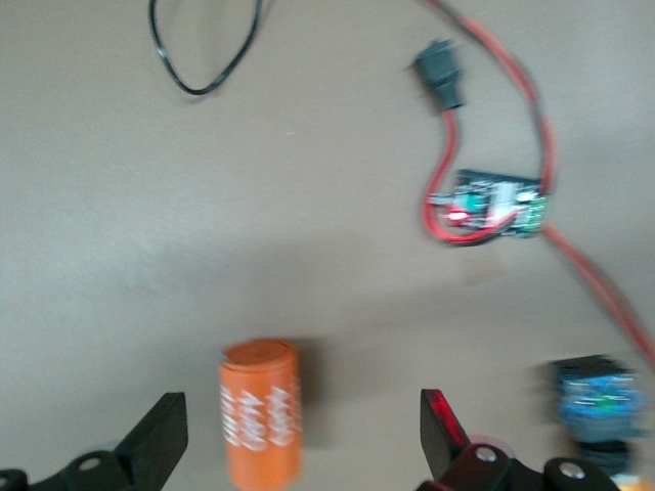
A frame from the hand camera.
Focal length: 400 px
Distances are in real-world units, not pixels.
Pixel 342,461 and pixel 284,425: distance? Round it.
6 centimeters
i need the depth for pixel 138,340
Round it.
27 centimeters
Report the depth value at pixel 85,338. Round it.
28 centimeters
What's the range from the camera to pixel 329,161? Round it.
25 centimeters
